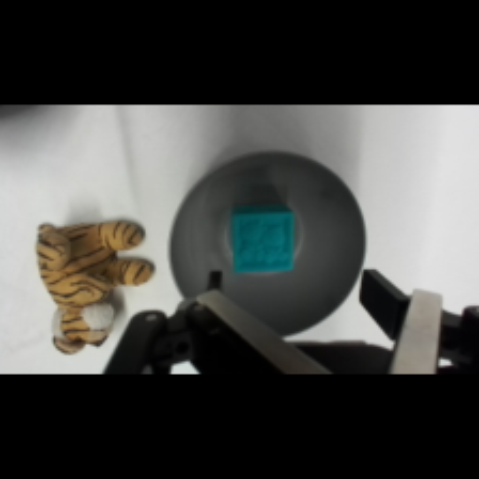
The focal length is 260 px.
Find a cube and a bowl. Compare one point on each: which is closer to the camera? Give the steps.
Cube: at (264, 240), depth ≈ 23.0 cm
Bowl: at (332, 229), depth ≈ 25.6 cm
Compare the depths: 23.0 < 25.6
Answer: cube
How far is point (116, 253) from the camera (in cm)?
28.2
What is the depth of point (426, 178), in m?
0.273
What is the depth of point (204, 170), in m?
0.263
